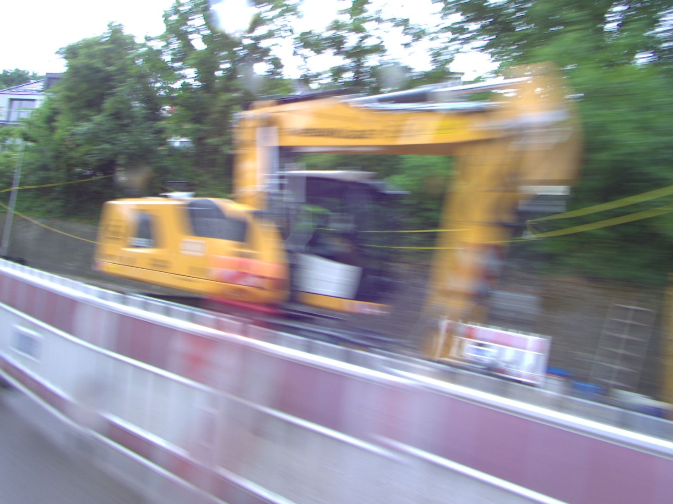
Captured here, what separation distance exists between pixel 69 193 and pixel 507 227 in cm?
1788

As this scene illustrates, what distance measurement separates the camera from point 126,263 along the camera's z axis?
5767mm

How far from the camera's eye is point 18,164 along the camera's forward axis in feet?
53.8

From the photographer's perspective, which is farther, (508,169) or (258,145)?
(258,145)

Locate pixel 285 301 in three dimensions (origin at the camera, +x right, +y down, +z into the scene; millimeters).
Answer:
(-671, 637, 5495)

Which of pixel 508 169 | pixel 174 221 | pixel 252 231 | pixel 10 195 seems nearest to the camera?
pixel 508 169

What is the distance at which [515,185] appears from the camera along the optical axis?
3.84 meters

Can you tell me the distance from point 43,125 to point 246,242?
54.6ft

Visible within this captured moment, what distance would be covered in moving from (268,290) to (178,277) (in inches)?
44.8

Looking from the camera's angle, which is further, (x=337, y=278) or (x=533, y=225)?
(x=337, y=278)

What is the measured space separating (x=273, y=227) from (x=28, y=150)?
16640 mm

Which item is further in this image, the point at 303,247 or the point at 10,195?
the point at 10,195

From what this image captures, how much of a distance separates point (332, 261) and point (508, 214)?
95.8 inches

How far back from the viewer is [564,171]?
12.6 feet

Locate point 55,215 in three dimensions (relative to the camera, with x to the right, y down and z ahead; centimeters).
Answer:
(-1105, -138, 1641)

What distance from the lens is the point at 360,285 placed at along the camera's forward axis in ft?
19.0

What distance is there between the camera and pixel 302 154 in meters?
5.76

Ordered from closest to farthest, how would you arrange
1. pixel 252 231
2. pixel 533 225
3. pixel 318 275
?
pixel 533 225
pixel 252 231
pixel 318 275

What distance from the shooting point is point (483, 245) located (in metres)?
3.89

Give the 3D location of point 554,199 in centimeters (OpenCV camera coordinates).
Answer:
(203, -47, 388)

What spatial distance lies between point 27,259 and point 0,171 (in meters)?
4.40

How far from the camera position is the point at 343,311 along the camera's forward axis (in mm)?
5387

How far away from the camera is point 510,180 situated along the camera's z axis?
386 centimetres
